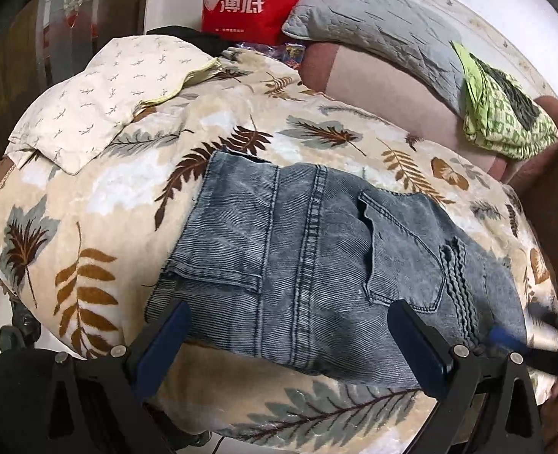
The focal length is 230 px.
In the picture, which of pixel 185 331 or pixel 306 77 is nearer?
pixel 185 331

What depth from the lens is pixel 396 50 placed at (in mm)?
444

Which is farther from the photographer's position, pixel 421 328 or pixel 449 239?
pixel 449 239

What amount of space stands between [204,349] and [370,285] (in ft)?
0.414

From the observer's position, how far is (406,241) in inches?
8.68

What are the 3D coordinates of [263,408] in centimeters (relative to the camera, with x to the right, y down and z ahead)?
(-1.2, 12.5, 12.6)

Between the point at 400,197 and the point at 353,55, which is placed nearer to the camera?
the point at 400,197

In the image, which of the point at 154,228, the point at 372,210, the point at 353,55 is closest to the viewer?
the point at 154,228

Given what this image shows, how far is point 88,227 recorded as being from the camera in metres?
0.161

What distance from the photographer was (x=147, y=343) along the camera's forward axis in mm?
67

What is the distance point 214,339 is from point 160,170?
19.1 cm

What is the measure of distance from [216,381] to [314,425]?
3.11 inches

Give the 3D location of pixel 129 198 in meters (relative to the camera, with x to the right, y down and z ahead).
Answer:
(-0.146, -0.028, 0.192)

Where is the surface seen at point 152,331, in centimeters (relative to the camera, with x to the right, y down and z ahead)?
(-5.0, 4.0, 7.5)

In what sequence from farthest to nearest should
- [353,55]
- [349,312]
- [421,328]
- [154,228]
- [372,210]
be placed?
1. [353,55]
2. [372,210]
3. [154,228]
4. [349,312]
5. [421,328]

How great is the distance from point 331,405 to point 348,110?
22.32 inches

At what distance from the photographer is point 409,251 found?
0.209 metres

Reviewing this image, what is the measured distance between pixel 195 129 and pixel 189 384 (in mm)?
259

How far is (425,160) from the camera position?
0.425 meters

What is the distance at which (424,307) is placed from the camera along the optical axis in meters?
0.174

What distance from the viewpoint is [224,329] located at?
0.364 ft

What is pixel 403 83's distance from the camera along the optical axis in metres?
0.505

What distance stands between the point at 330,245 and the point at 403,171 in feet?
0.945
